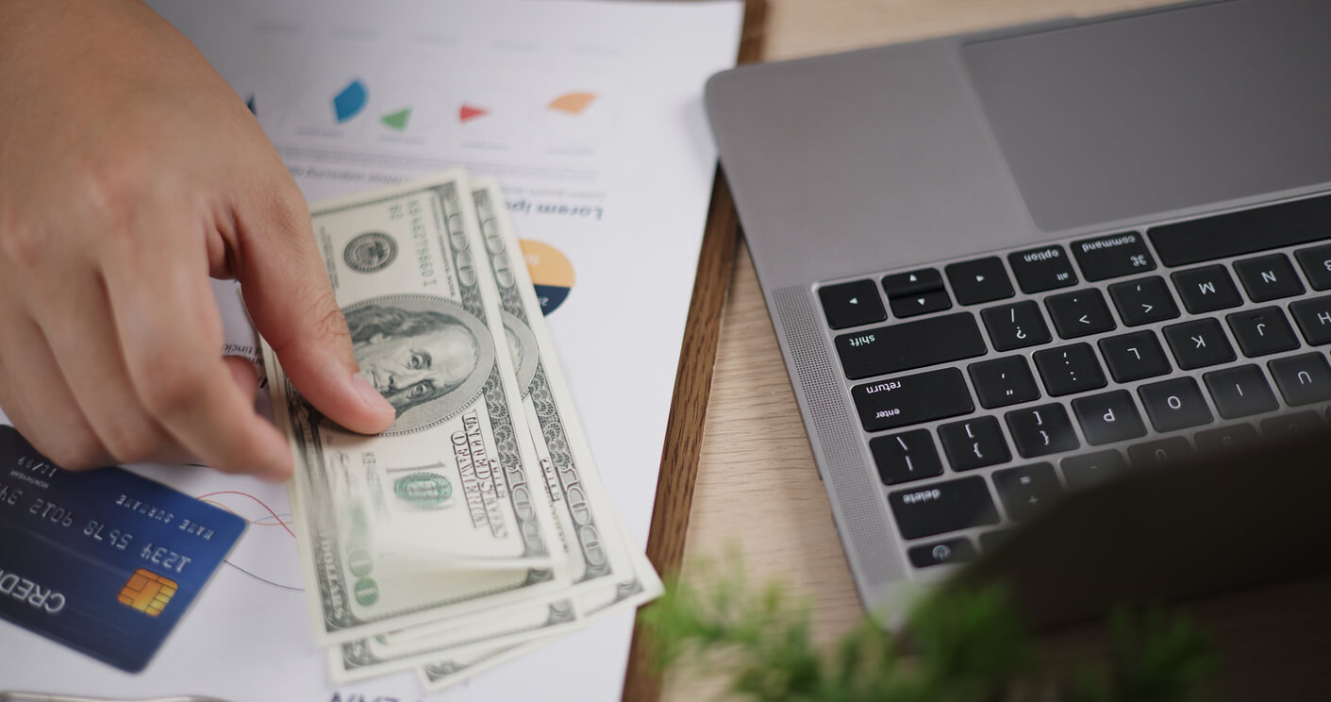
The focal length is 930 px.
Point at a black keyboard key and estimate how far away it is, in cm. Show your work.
Pixel: (909, 345)
Endpoints: (838, 355), (981, 336)
Span in pixels = sqrt((981 - 838)^2 + (355 - 336)^2) = 144 px
Actual span ≈ 4.5 cm
Distance from the camera = focal length * actual span / span in pixels = 930 * 4.5 / 144 = 29.1 cm
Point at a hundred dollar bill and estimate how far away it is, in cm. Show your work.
Pixel: (443, 432)
Endpoints: (407, 184), (427, 620)
Span in pixels = sqrt((427 - 407)^2 + (620 - 184)^2) = 436 px
Actual span ≈ 13.7 cm
Distance from the camera = focal length * actual span / span in pixels = 930 * 13.7 / 436 = 29.2 cm
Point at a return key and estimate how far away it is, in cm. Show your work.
Pixel: (912, 398)
Endpoints: (856, 408), (969, 391)
Span in pixels = sqrt((969 - 856)^2 + (408 - 391)^2) = 114 px
Actual span ≈ 3.4 cm
Distance from the camera = focal length * actual span / span in pixels = 930 * 3.4 / 114 = 27.7 cm
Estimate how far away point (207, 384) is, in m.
0.25
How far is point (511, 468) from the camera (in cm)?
28.9
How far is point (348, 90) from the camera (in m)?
0.39
